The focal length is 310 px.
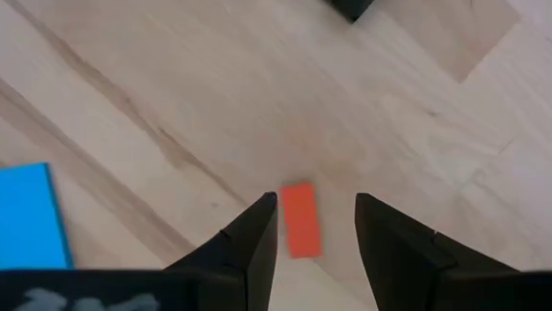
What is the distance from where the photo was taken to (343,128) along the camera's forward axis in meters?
0.188

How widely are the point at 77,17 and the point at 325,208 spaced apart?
20.0cm

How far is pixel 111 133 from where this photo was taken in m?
0.208

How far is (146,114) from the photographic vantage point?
20.3 centimetres

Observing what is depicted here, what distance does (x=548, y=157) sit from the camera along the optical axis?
0.574 feet

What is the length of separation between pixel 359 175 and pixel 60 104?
0.662 ft

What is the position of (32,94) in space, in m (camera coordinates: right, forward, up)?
(-0.164, 0.211, 0.041)

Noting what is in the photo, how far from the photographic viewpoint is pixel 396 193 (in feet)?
0.622

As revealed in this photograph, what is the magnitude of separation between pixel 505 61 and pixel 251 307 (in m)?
0.193

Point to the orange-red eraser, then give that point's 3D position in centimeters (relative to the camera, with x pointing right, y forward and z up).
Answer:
[300,220], at (1.6, 19.1, -4.0)

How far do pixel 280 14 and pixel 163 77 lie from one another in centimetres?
8.3

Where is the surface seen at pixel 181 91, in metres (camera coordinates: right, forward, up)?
(-0.060, 0.197, 0.041)

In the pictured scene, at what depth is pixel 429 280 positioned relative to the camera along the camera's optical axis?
0.060 metres

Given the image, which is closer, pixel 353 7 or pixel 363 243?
pixel 363 243

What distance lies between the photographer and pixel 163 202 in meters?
0.210

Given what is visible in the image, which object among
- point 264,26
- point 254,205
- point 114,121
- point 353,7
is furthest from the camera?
point 114,121

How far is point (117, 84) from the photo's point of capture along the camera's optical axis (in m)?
0.202

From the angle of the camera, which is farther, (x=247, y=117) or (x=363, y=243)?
(x=247, y=117)
